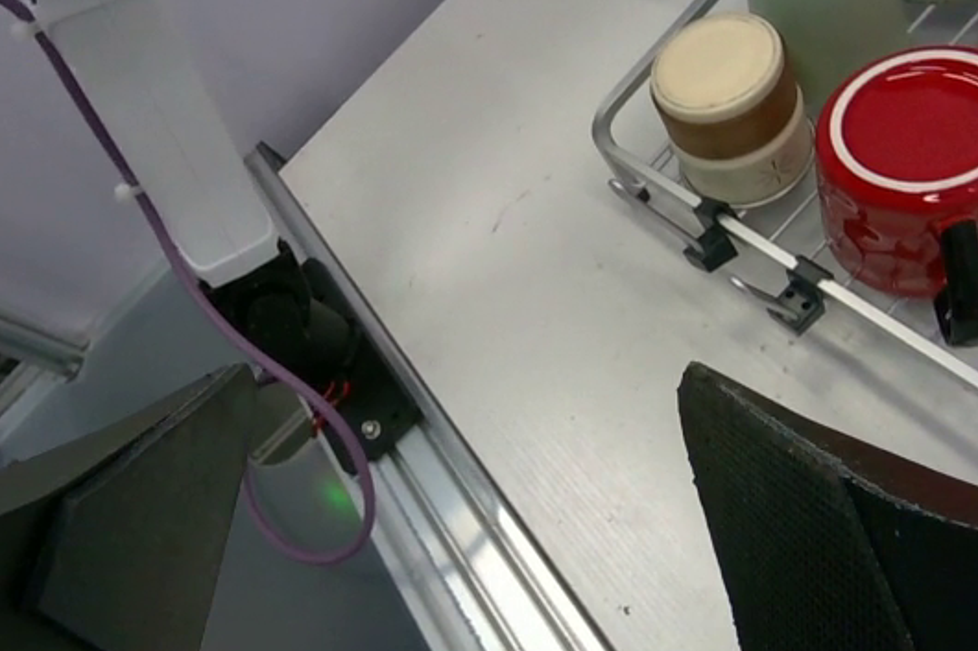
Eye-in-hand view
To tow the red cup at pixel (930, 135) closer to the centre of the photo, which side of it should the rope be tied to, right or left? left
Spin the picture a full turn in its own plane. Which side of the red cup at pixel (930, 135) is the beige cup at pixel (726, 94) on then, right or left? left
